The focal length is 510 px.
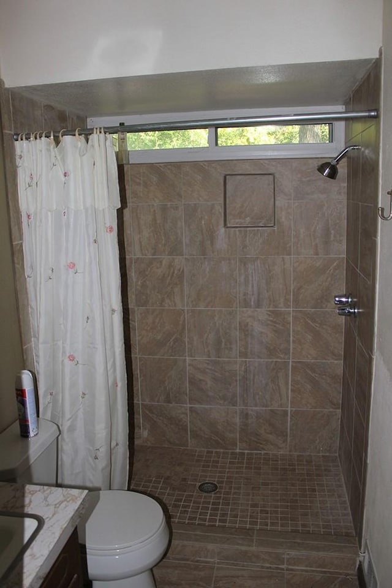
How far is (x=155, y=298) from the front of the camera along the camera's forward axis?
10.1 feet

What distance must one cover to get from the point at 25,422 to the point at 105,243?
81cm

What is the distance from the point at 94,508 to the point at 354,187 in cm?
188

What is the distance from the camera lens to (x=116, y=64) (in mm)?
2061

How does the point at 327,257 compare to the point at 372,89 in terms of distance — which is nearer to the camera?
the point at 372,89

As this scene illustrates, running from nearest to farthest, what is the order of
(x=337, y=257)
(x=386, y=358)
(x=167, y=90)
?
(x=386, y=358) → (x=167, y=90) → (x=337, y=257)

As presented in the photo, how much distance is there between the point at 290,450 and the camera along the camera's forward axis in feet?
10.3

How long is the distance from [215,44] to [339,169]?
110 cm

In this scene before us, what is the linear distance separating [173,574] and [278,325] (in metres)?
1.41

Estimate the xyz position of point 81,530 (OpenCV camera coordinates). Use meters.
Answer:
(-0.43, 0.90, 1.95)

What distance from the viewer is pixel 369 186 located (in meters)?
2.10

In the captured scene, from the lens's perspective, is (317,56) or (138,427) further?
(138,427)

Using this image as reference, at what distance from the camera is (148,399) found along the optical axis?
10.6ft

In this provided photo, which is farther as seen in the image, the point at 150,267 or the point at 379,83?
the point at 150,267

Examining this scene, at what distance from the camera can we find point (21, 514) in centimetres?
142

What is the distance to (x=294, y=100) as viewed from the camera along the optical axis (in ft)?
8.67

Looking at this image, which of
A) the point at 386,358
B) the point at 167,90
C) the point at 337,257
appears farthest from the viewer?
the point at 337,257

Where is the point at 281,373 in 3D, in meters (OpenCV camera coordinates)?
(0.51, 0.47, 3.05)

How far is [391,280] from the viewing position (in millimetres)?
1737

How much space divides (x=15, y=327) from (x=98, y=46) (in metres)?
1.22

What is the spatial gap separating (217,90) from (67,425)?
1693mm

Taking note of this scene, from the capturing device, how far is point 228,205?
2918mm

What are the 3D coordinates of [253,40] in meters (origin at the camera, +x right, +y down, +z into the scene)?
(0.22, -0.97, 1.95)
